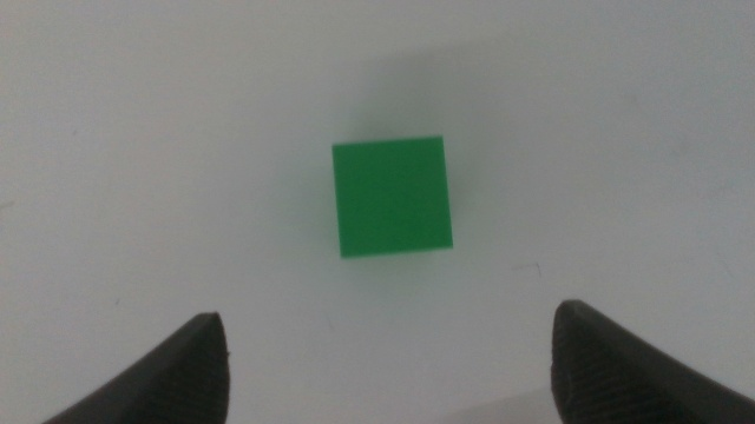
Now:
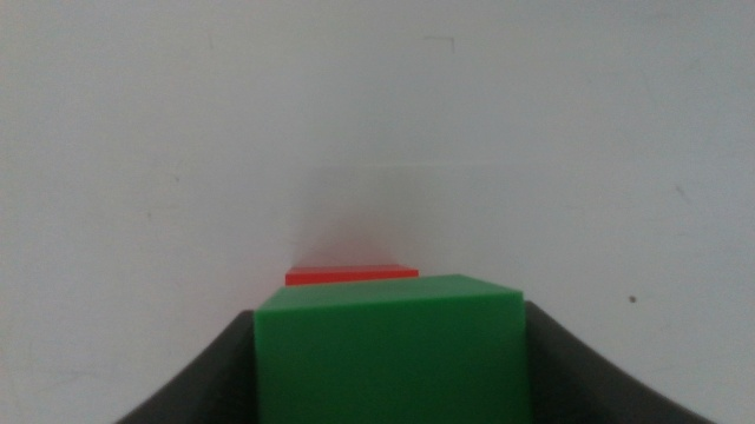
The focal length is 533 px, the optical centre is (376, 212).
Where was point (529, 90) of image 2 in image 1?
[637, 288]
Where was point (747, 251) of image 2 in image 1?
out of view
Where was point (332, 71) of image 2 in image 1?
[460, 315]
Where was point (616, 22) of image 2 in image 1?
[701, 204]
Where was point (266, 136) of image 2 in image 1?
[418, 389]
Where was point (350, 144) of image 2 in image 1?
[492, 378]
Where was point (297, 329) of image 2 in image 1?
moved
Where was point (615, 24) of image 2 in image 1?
[700, 205]
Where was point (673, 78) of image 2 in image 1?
out of view
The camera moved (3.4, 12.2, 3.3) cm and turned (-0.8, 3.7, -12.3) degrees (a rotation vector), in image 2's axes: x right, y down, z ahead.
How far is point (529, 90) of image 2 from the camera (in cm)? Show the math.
Same point in image 1: (637, 288)
Lens distortion: small
With the camera's turn undone = (637, 288) rotated by (0.8, -3.7, 12.3) degrees = (575, 327)
Parallax in y = 327 - 90 = 237 px
Pixels from centre = 327 - 212 = 115 px
Depth = (focal length * move down - pixels from centre * move ahead) / parallax = (533 * 12.2 - 115 * 3.3) / 237 = (6502.6 - 379.5) / 237 = 6123.1 / 237 = 25.8 cm
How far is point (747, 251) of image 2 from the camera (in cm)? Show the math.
Same point in image 1: out of view, so can't triangulate
Estimated depth ~ 26.3 cm
